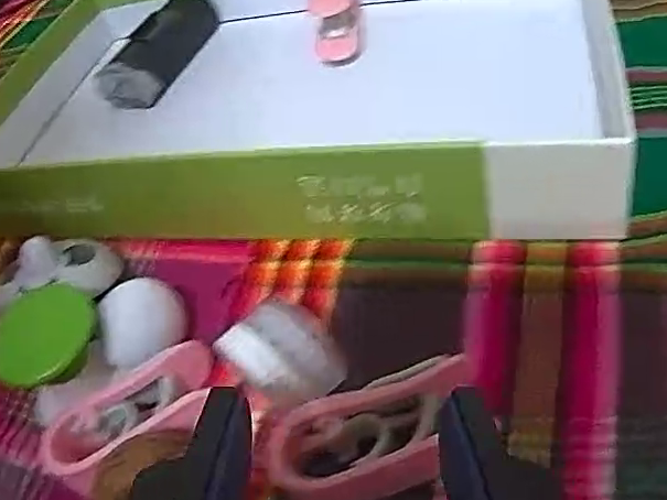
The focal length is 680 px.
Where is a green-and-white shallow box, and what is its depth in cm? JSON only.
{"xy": [234, 193], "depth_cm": 19.4}
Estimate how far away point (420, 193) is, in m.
0.18
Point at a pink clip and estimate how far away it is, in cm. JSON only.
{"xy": [335, 23], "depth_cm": 26.2}
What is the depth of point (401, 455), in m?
0.13
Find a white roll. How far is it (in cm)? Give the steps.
Position in the image: (281, 341)
Edge pixels: (248, 313), (315, 398)
Size in the image = √((315 - 248)² + (398 - 313)²) = 108 px
True size ≈ 2.5 cm
Depth = focal length × true size / size in the image = 680 × 2.5 / 108 = 15.7 cm
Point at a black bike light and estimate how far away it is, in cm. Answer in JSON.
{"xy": [154, 45], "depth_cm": 28.3}
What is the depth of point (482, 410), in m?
0.10
